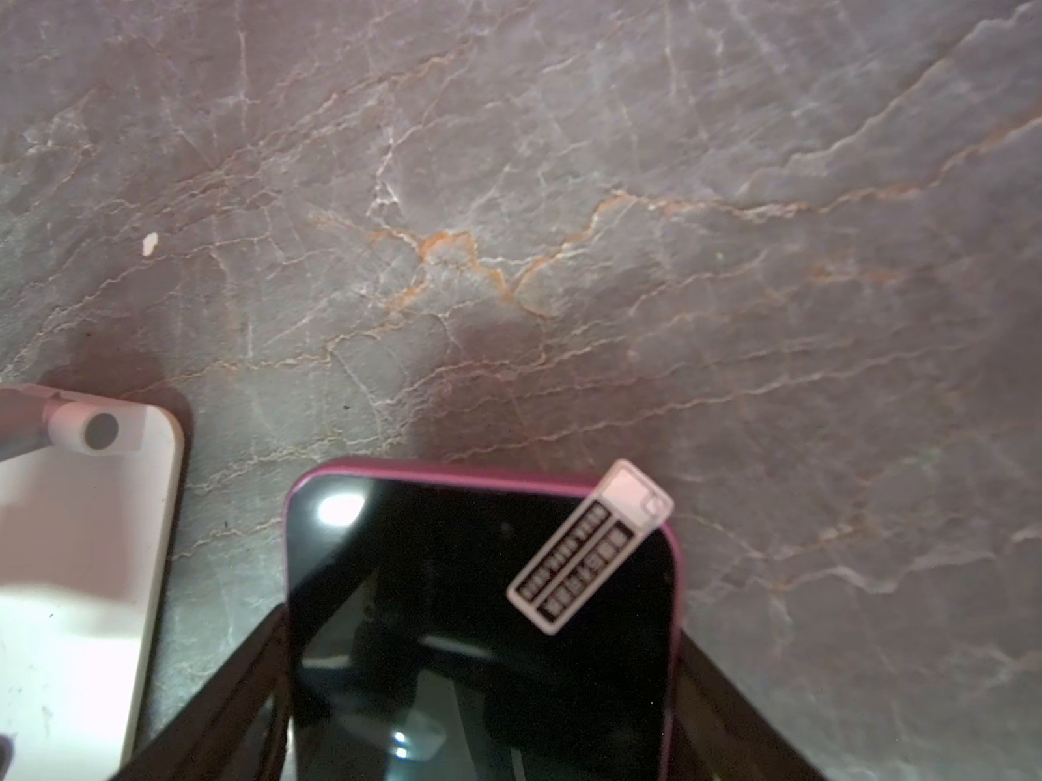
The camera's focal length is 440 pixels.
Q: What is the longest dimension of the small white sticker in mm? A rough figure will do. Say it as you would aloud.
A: thirty millimetres
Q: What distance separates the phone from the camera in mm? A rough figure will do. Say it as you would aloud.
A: seventy-five millimetres
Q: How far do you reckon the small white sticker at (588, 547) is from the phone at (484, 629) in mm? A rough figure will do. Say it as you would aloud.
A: twenty-two millimetres
